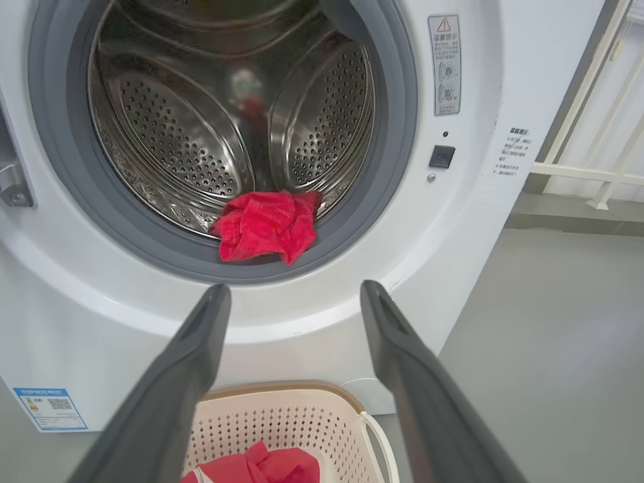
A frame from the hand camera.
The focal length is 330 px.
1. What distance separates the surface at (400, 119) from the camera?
31.3 centimetres
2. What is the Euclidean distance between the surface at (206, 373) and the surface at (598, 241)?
183.1 centimetres
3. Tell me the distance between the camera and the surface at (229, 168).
66.6 centimetres
